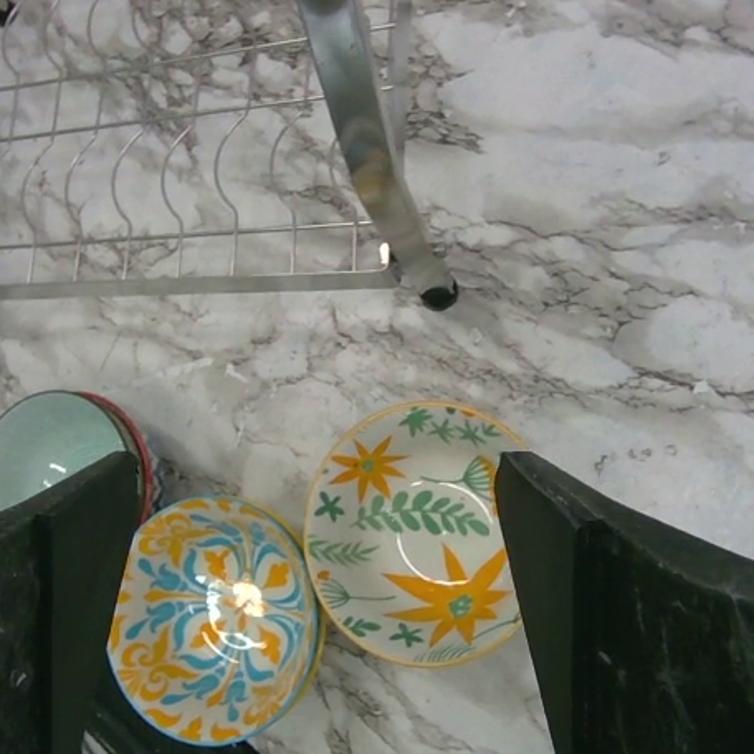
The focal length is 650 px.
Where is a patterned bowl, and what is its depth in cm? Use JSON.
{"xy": [404, 548], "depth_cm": 34.9}
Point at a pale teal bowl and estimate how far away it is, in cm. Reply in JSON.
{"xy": [52, 435], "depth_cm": 40.3}
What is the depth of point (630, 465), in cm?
34.5
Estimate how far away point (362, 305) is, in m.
0.41
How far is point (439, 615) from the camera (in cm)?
32.0
